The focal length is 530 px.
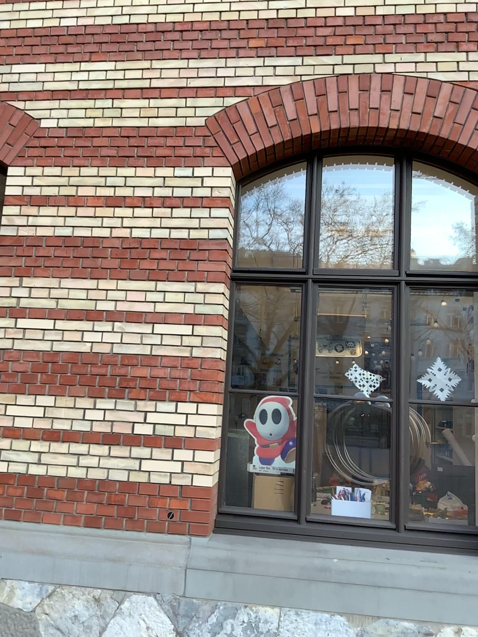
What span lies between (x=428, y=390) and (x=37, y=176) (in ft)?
9.83

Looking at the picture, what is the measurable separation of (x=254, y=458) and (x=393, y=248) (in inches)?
66.4

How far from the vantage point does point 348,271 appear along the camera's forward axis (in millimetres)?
3539

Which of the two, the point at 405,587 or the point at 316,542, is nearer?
the point at 405,587

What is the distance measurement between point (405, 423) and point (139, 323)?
1803 mm

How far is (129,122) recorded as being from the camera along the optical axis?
3.64 m

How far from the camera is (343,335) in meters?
3.51

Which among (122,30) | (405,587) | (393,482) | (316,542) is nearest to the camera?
(405,587)

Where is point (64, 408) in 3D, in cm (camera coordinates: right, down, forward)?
(-110, 61, 336)

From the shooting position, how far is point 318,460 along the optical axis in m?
3.41

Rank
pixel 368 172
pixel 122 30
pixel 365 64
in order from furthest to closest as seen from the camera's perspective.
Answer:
1. pixel 368 172
2. pixel 122 30
3. pixel 365 64

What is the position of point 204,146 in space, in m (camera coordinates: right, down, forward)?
(-0.23, -1.10, 3.54)

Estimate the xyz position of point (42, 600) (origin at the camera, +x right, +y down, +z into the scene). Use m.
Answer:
(-1.15, 1.69, 3.09)

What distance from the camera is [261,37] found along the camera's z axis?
3629mm

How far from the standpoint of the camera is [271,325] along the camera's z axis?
3.57 m

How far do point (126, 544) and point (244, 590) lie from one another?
0.73m

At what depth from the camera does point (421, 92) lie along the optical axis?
3.42 m

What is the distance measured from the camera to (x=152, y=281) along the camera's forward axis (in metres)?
3.42

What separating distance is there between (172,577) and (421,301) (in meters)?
2.29

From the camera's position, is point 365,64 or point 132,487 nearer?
point 132,487

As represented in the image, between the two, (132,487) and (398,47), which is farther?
(398,47)

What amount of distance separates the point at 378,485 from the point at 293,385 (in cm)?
81

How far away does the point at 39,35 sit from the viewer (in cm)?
383
